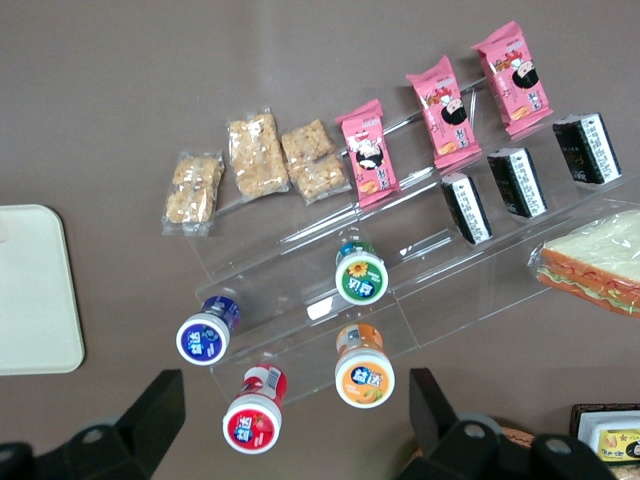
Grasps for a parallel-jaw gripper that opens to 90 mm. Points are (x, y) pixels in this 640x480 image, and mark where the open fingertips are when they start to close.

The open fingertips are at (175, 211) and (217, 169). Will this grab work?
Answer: No

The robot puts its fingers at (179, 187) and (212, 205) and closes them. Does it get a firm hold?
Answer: No

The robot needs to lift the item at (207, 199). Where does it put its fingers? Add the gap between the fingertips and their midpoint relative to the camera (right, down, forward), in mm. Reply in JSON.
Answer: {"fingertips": [[164, 190], [224, 201]], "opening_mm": 86, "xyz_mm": [-184, -64, 545]}

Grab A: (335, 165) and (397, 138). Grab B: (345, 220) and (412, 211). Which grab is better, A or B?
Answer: A

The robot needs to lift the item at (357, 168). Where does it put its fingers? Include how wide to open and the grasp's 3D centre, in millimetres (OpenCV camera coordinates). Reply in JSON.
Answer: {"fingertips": [[342, 166], [392, 151]], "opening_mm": 68, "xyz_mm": [57, -108, 510]}

